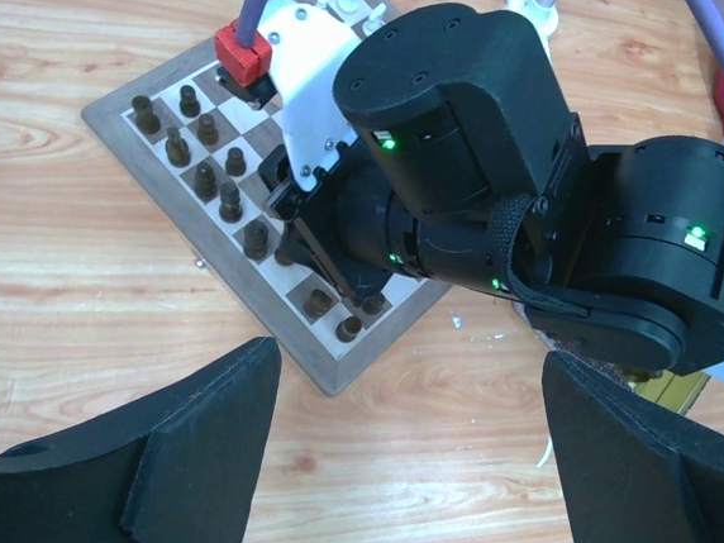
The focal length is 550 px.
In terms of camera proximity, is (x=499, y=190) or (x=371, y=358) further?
(x=371, y=358)

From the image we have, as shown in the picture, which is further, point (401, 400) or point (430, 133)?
point (401, 400)

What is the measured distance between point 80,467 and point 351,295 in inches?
9.94

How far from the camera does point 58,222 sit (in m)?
0.428

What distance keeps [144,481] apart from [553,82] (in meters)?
0.173

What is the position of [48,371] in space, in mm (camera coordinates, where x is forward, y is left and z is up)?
(398, 218, -70)

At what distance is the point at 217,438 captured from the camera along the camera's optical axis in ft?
0.348

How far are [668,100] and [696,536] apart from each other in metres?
0.673

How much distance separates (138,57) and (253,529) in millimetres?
391

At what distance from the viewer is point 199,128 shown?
1.414ft

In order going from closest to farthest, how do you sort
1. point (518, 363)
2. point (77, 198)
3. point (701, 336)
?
1. point (701, 336)
2. point (77, 198)
3. point (518, 363)

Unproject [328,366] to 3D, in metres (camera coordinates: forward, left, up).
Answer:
(0.416, 0.024, -0.072)

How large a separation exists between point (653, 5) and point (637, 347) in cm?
64.3

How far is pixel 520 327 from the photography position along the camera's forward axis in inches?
19.18

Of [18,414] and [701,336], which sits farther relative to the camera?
[18,414]

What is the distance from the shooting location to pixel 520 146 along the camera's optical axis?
173 mm

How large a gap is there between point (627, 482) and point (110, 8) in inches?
21.32

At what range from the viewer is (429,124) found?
0.178 metres

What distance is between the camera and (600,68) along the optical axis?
598 millimetres

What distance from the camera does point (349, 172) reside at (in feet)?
0.941

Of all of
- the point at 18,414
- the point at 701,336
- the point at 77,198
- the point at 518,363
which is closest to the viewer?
the point at 701,336

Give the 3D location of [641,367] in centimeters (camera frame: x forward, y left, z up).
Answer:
(19.3, -10.4, -3.6)

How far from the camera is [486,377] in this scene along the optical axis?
0.466 metres
